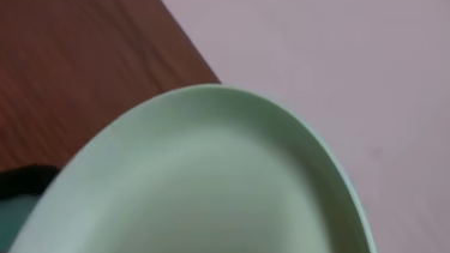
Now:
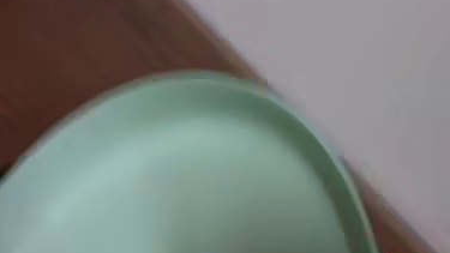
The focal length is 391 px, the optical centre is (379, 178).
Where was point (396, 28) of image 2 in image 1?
[371, 106]
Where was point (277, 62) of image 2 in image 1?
hidden
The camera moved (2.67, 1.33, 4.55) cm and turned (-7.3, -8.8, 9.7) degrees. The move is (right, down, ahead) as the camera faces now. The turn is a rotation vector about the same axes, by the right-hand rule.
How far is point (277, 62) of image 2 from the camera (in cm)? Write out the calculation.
Same point in image 1: hidden, so can't triangulate
Depth by eye ~ 55.6 cm
